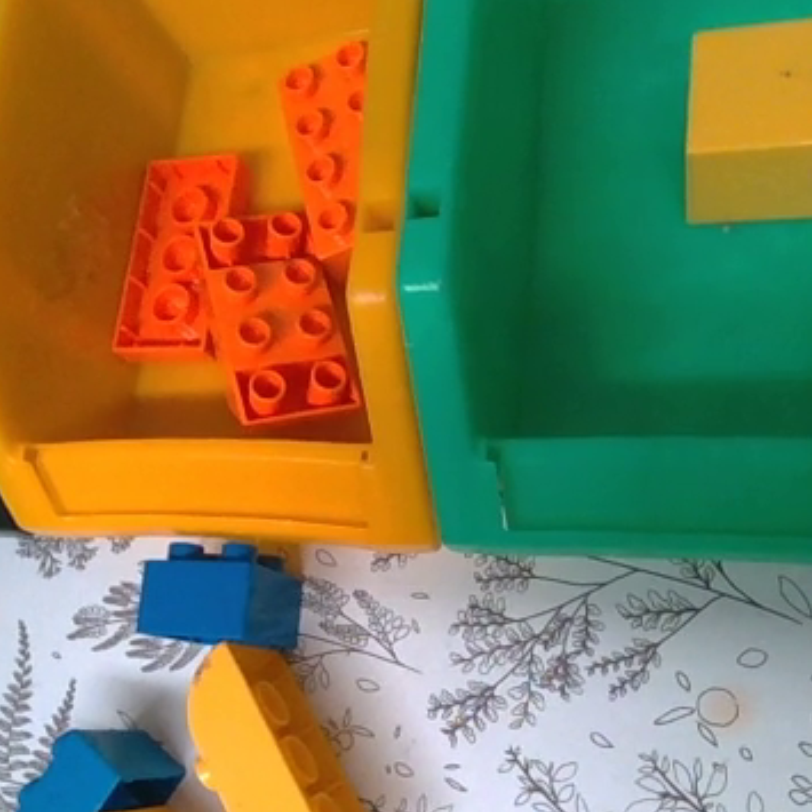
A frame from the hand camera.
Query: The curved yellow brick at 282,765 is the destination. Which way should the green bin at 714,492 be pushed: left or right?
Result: left
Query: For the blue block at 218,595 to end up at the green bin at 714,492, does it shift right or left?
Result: right
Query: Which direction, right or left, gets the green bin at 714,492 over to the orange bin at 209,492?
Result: left
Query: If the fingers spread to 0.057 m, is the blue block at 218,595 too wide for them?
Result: no
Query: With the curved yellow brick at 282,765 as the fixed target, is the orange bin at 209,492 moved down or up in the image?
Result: down
